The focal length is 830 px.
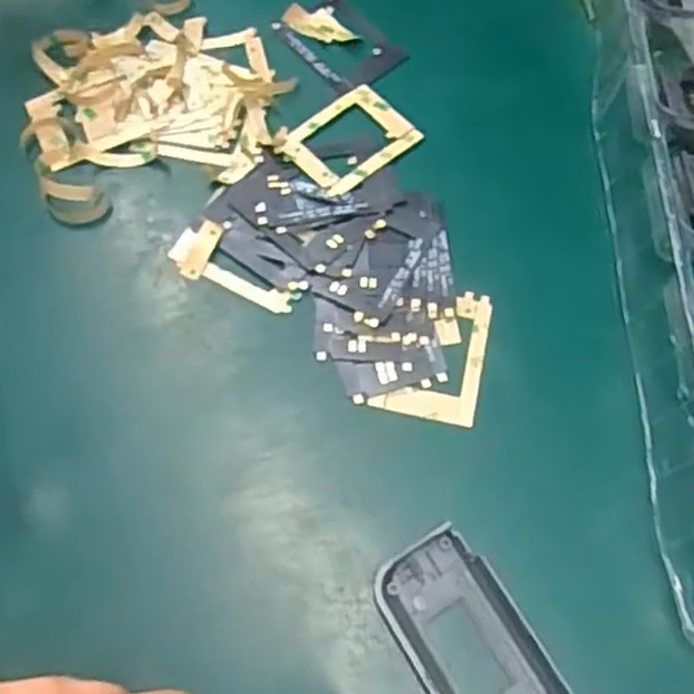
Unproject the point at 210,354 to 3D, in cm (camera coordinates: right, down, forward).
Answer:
(-5.2, 0.2, 32.4)

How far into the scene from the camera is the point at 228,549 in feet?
0.967

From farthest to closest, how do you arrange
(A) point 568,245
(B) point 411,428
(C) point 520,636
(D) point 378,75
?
1. (D) point 378,75
2. (A) point 568,245
3. (B) point 411,428
4. (C) point 520,636

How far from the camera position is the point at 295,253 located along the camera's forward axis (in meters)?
0.337

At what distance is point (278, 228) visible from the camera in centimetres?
34.1

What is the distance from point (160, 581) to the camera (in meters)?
0.291

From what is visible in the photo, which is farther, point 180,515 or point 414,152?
point 414,152

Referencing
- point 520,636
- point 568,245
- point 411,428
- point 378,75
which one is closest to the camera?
point 520,636

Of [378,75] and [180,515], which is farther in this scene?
[378,75]

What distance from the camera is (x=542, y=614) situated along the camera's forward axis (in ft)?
0.954

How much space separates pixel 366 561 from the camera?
0.964 feet

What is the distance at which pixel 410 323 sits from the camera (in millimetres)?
325

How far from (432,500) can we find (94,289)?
0.505 feet

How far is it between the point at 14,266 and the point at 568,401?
0.222 metres

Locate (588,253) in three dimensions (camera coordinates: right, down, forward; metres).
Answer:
(0.102, -0.039, 0.344)

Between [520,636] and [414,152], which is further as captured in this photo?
[414,152]

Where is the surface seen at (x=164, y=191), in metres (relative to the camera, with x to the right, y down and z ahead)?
(-0.077, -0.066, 0.352)

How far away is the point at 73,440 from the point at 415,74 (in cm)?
21.7

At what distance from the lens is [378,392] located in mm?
317

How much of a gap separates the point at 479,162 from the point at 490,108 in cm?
2.8

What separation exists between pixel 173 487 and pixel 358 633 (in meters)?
0.081

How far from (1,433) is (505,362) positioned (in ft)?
0.611

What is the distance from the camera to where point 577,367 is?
0.322 m
